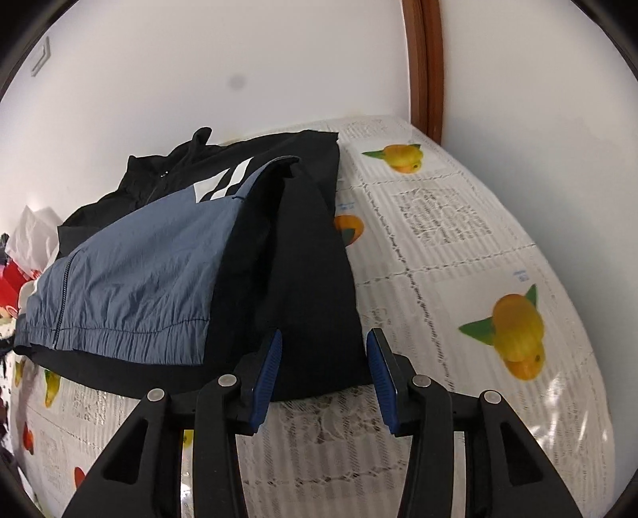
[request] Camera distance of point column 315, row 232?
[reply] 17.1 centimeters.
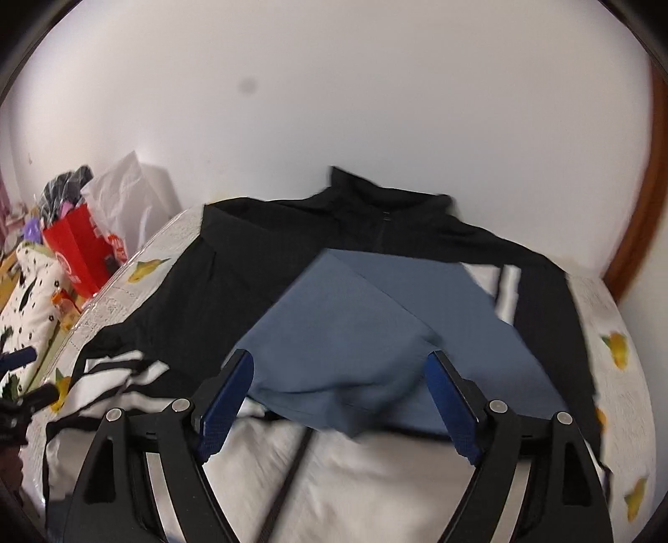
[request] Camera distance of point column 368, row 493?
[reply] 14.3 centimeters.
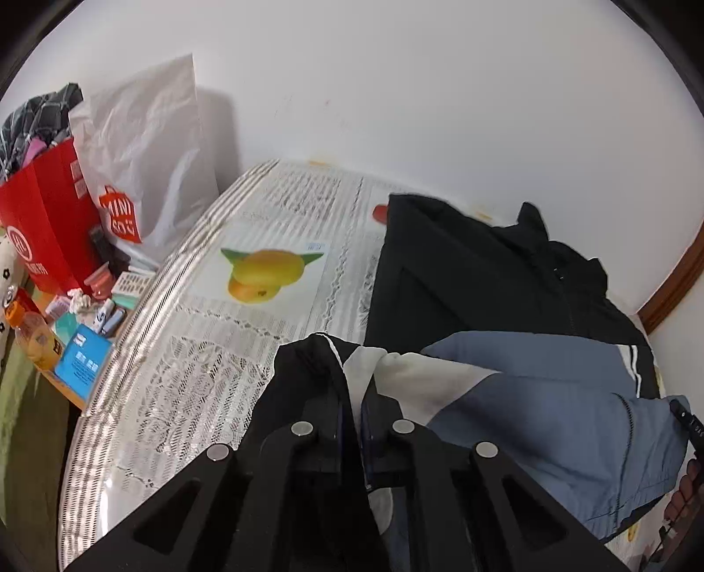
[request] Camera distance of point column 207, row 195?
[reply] 34.3 centimeters.
